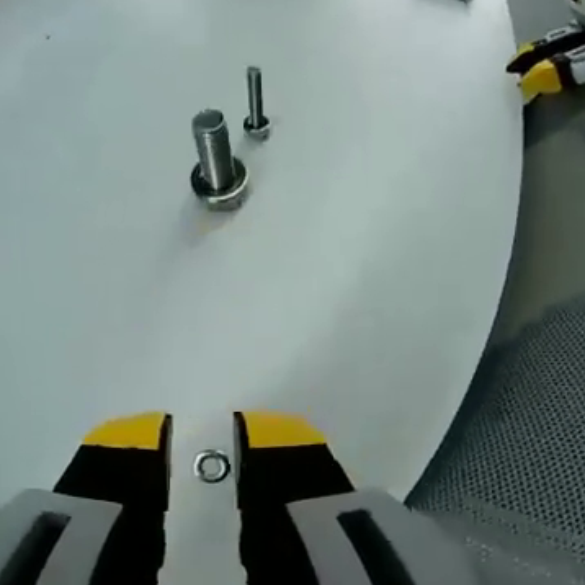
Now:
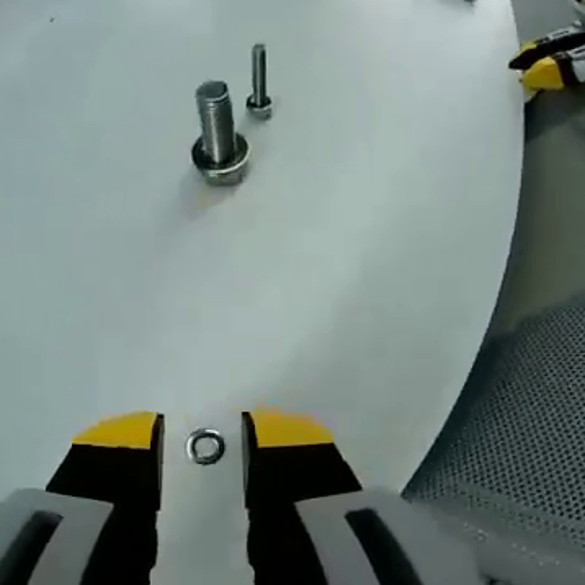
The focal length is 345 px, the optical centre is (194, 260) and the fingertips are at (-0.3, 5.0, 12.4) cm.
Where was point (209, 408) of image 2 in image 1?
[210, 417]
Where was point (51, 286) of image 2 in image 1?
[55, 310]
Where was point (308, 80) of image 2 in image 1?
[303, 92]
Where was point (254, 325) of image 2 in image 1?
[254, 342]
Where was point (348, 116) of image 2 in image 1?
[346, 131]
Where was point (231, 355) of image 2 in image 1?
[232, 370]
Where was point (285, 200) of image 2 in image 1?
[284, 221]
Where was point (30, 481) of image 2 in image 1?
[37, 484]
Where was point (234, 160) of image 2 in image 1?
[233, 186]
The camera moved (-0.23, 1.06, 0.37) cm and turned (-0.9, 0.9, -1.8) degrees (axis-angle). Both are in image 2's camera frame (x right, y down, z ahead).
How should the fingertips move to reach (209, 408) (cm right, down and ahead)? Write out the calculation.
Same point in image 1: (210, 417)
Lens distortion: too large to triangulate
Depth by eye: about 16.8 cm
Right of the camera: about 0.8 cm
Down from the camera: about 7.7 cm
From the fingertips = (right, down, depth) - fingertips = (0.8, 7.7, 16.8) - (-0.3, 5.0, 12.4) = (1.1, 2.7, 4.4) cm
Between the fingers? no
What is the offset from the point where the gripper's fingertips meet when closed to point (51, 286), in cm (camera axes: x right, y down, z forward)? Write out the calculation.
Same point in image 1: (55, 310)
Lens distortion: too large to triangulate
Depth by eye: about 21.0 cm
Right of the camera: about -9.3 cm
Down from the camera: about 1.7 cm
From the fingertips = (right, down, depth) - fingertips = (-9.3, 1.7, 21.0) - (-0.3, 5.0, 12.4) = (-9.0, -3.3, 8.6) cm
Between the fingers? no
